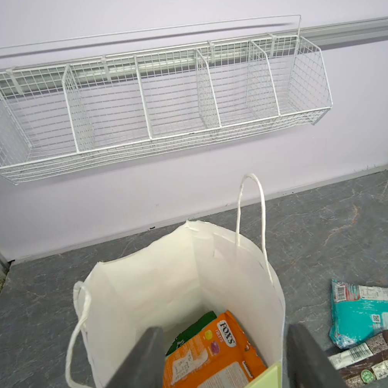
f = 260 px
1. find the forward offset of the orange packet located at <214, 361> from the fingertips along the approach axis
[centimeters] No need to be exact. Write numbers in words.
Sixteen centimetres
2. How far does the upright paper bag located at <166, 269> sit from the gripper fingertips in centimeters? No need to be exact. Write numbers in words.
Twenty-eight centimetres
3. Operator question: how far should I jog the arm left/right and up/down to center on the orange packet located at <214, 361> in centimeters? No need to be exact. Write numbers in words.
One centimetre to the left; twenty-six centimetres down
